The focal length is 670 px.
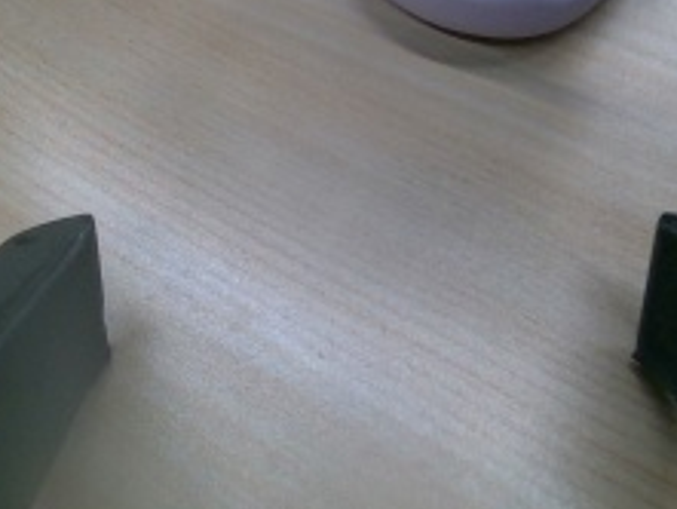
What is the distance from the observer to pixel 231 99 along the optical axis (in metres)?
0.124

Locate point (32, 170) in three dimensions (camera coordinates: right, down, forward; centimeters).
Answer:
(-5.5, -1.5, 11.7)

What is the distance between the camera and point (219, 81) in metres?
0.125

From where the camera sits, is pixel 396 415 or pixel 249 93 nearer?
pixel 396 415

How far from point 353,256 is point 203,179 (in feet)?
0.099

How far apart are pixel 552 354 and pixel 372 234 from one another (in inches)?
1.34

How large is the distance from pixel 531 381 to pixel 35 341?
70 mm

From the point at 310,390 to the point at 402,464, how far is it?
17 millimetres

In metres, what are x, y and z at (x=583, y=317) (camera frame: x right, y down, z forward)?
(0.039, 0.010, 0.108)

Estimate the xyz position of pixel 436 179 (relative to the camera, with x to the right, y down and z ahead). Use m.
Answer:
(0.017, -0.013, 0.117)

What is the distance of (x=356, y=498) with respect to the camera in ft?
0.316

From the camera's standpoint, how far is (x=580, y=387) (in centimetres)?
10.3

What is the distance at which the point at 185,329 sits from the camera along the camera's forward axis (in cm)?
10.5

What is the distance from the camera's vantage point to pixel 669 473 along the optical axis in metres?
0.099

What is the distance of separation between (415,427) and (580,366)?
2.7cm

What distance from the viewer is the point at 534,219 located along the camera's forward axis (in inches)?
4.51

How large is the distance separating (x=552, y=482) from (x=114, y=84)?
102mm

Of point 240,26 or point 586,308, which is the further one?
point 240,26

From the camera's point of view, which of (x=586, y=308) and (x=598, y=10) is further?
(x=598, y=10)

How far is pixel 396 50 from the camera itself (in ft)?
0.424

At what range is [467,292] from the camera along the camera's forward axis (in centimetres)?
10.9
